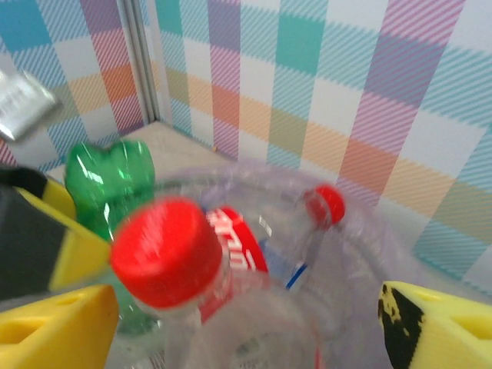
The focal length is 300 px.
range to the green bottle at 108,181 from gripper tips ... 0.15 metres
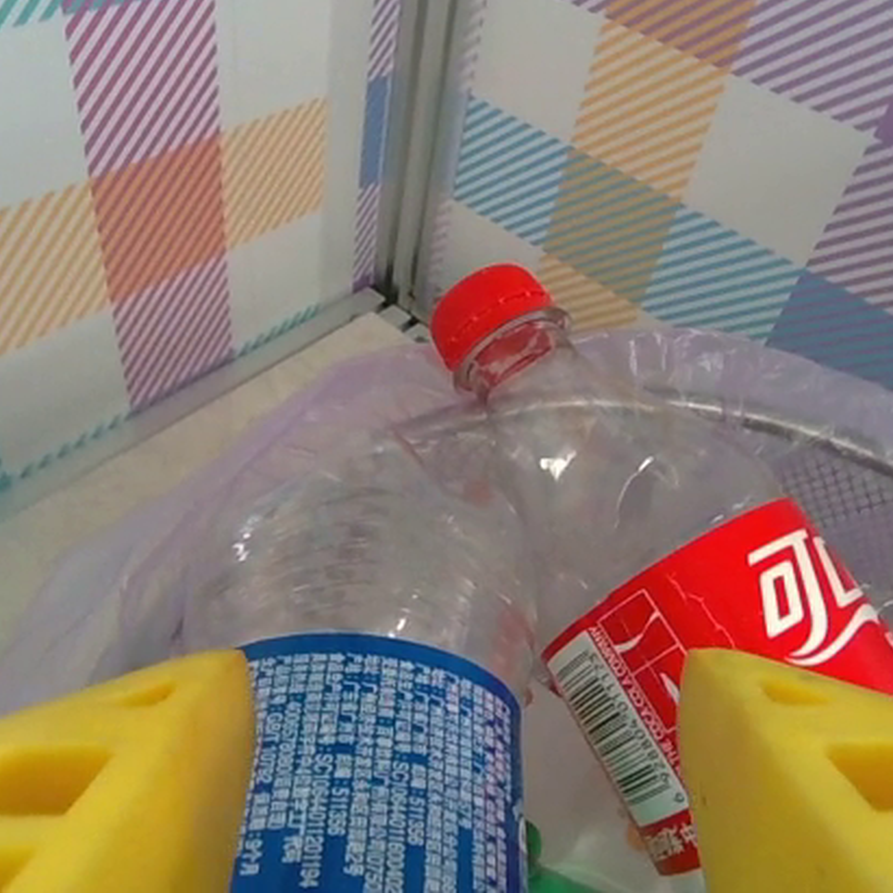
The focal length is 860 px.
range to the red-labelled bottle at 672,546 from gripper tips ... 0.08 metres
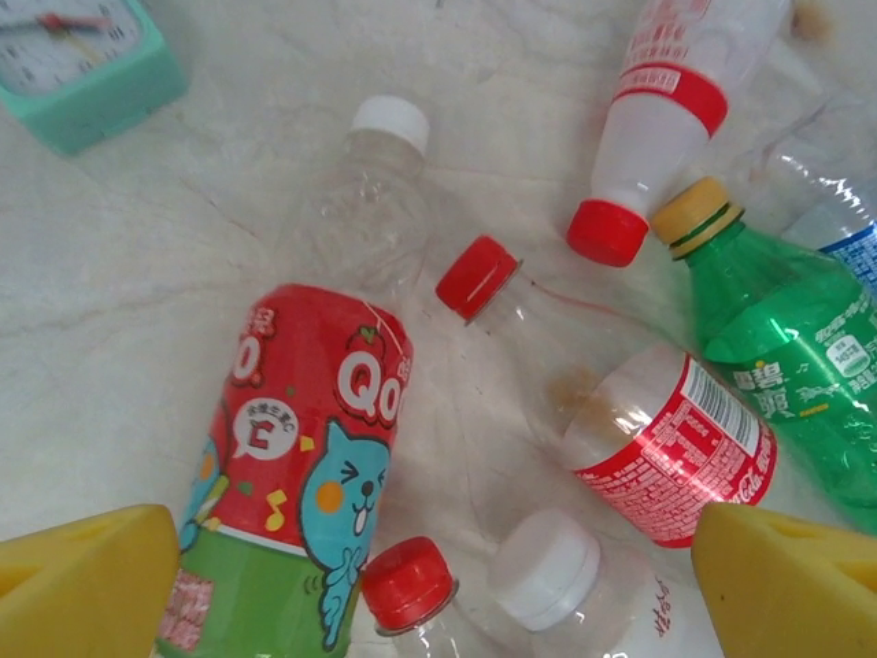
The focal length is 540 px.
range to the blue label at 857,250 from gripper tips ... 0.22 metres
